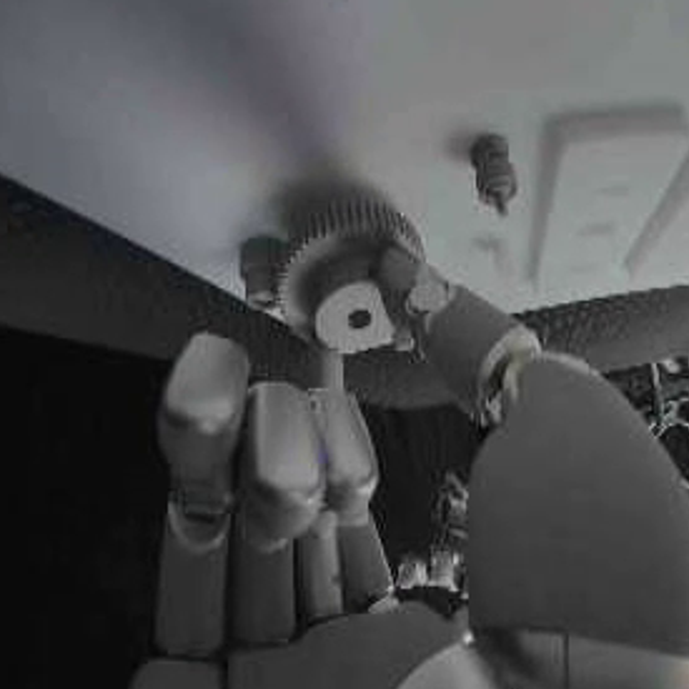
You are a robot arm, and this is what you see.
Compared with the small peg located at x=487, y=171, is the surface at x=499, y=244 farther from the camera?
yes
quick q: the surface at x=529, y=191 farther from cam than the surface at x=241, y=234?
no
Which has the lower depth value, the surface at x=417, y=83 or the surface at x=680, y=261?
the surface at x=417, y=83
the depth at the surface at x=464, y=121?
~9.6 centimeters
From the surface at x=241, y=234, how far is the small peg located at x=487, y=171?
~9.9 centimeters
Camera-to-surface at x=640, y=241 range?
~13.6 centimeters
